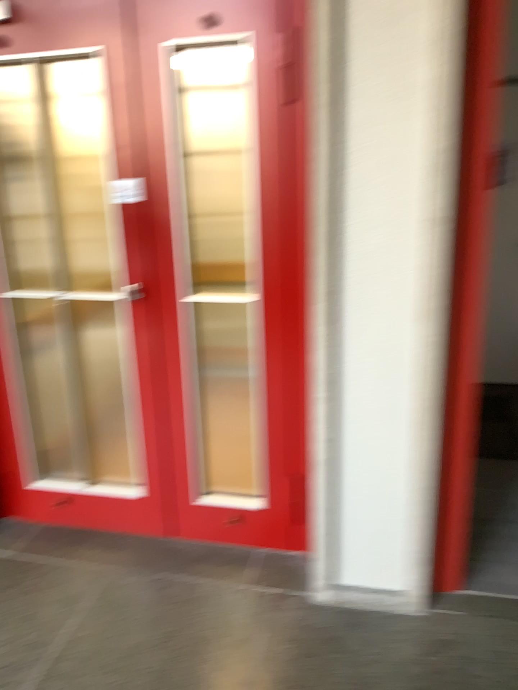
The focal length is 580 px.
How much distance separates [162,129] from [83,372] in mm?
1171

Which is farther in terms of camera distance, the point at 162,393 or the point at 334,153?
the point at 162,393

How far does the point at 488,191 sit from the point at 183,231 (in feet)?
3.45

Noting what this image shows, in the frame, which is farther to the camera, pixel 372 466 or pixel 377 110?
pixel 372 466

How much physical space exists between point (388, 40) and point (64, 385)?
6.74 ft

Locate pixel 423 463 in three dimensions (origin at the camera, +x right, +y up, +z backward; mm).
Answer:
(535, -395, -1896)

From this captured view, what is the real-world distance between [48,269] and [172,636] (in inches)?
69.6

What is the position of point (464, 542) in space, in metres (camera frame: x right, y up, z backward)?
(0.75, -0.74, -2.14)

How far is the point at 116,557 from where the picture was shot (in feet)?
7.88

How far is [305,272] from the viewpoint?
207 centimetres

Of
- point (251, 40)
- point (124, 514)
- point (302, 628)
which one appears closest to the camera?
point (251, 40)

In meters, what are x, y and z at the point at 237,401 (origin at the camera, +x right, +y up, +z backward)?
(-0.15, -0.38, -3.80)

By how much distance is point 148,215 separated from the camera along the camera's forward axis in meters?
2.13

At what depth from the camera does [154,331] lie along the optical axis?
7.41ft

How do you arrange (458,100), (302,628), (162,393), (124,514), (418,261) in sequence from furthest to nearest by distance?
(124,514) > (162,393) > (302,628) > (418,261) > (458,100)

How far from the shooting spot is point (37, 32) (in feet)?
6.68

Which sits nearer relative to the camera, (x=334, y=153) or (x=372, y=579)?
(x=334, y=153)

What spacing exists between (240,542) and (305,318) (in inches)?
39.8

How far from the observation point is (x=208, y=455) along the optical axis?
3281mm

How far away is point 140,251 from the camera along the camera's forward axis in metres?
2.18

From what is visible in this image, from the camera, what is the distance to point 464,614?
2.05m

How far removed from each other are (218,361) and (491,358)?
6.42 feet

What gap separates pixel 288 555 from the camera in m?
2.37
